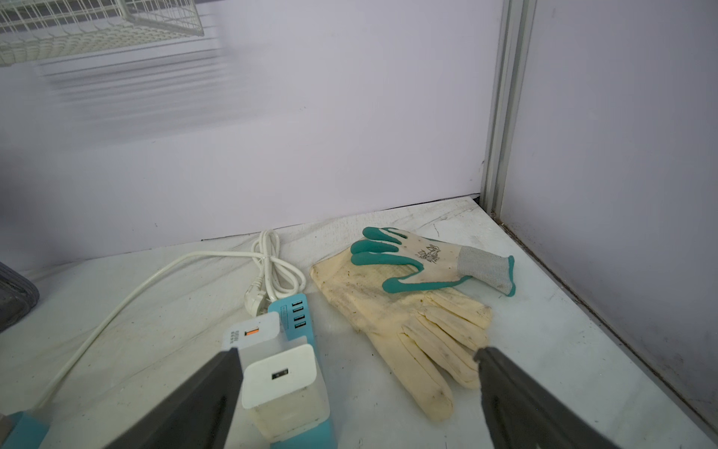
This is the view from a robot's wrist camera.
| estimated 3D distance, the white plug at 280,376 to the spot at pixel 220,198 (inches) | 15 |
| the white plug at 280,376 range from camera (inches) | 7 |
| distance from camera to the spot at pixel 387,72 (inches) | 16 |
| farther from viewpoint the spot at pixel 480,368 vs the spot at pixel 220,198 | spot at pixel 220,198 |
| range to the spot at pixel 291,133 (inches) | 17 |
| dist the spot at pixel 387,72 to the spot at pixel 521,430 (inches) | 17 |
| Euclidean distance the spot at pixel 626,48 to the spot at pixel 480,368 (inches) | 14 |
